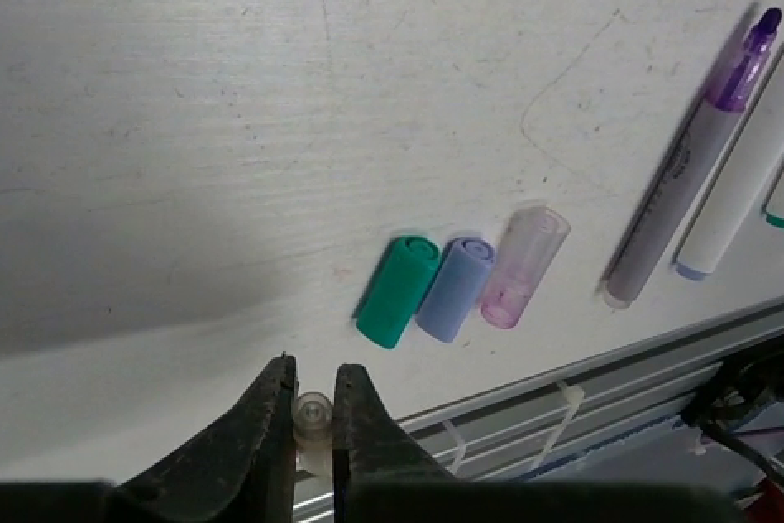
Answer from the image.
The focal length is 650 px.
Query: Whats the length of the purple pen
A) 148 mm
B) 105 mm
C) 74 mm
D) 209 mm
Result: B)
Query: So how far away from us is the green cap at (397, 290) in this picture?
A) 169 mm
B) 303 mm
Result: A)
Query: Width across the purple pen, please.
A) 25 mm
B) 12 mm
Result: B)
